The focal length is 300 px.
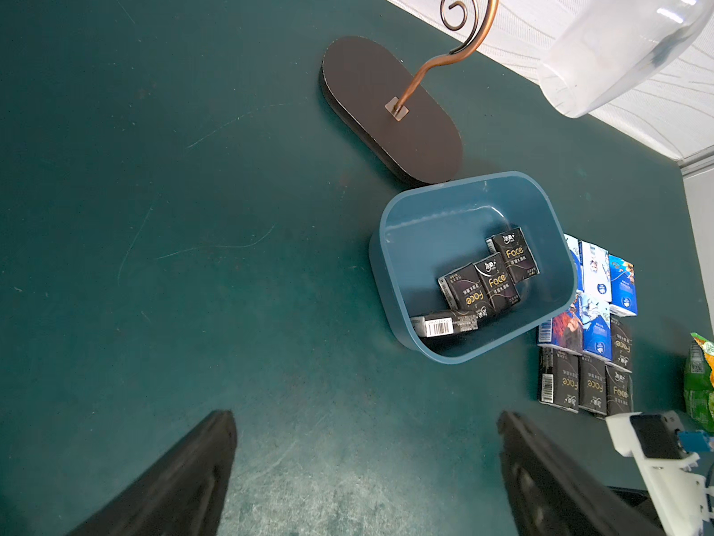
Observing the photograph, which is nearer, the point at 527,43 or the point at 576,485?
the point at 576,485

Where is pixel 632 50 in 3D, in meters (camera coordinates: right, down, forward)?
(0.196, -0.145, 0.202)

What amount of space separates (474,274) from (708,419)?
0.408m

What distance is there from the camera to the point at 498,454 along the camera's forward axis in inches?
13.23

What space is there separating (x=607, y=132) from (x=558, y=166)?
17.7 cm

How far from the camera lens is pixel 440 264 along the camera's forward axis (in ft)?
1.211

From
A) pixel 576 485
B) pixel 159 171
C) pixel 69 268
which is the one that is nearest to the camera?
pixel 576 485

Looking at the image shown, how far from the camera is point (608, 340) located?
400 mm

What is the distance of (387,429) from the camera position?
30.7 centimetres

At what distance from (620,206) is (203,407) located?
26.58 inches

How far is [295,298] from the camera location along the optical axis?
1.010 feet

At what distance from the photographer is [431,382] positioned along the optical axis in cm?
33.1

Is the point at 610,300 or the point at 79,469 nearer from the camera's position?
the point at 79,469

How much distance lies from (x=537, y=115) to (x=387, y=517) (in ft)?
1.871

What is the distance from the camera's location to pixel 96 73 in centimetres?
29.6

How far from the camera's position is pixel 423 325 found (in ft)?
1.011

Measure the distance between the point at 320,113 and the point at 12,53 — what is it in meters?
0.279

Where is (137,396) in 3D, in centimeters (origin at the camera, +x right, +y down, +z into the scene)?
(-17.8, 9.7, 25.5)

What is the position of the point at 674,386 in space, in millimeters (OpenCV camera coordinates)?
(494, 172, 451)

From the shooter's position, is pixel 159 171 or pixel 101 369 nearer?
pixel 101 369

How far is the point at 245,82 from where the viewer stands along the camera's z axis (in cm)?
34.0

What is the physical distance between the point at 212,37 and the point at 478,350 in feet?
1.394

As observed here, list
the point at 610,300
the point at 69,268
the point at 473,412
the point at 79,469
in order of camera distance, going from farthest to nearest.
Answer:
1. the point at 610,300
2. the point at 473,412
3. the point at 69,268
4. the point at 79,469
